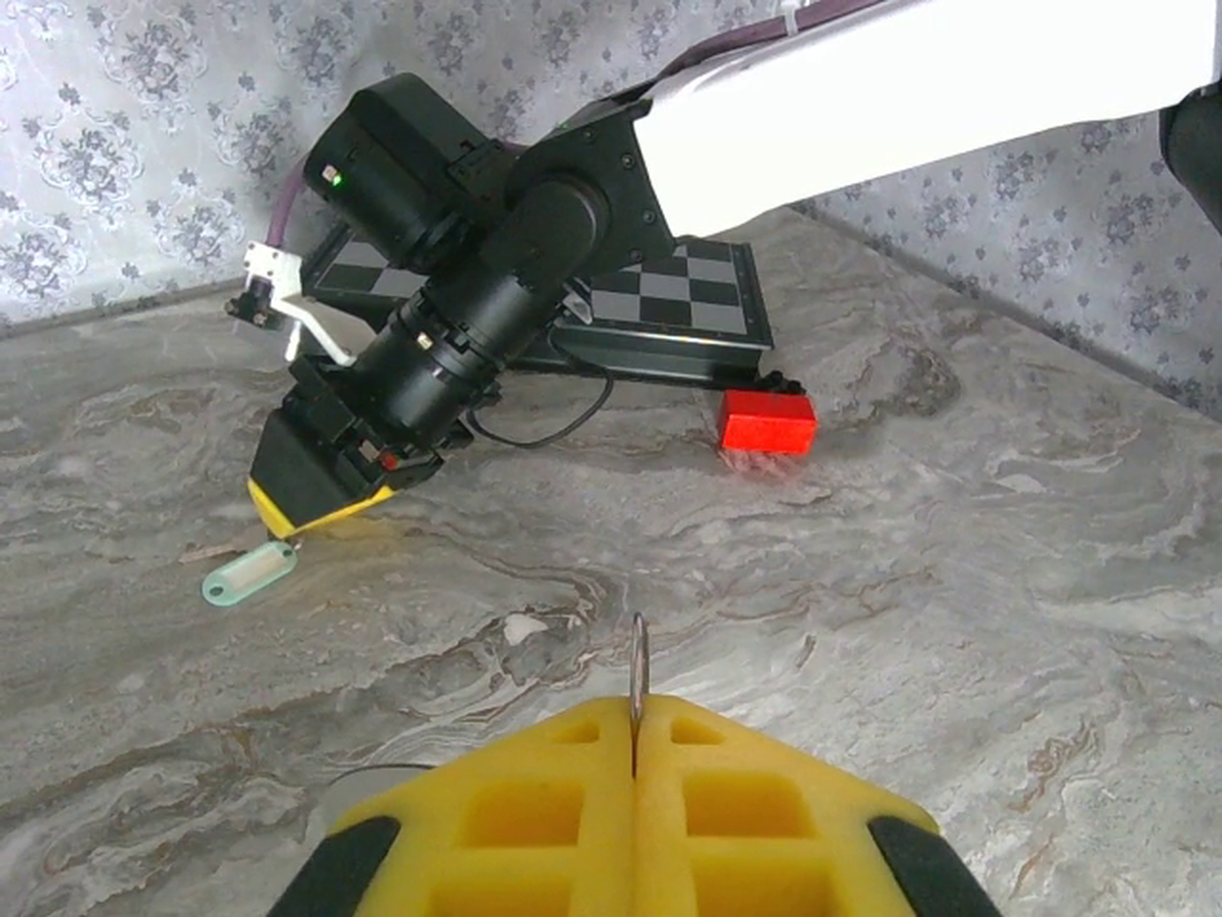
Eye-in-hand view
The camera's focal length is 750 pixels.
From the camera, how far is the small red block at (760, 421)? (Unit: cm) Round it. The depth is 50cm.
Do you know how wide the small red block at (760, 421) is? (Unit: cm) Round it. Somewhere near 4cm.
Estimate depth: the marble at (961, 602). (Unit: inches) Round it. The marble at (961, 602) sits about 17in away.
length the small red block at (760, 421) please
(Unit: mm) 63mm end to end.
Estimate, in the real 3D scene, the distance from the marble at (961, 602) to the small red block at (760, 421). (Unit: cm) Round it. The distance is about 16cm.
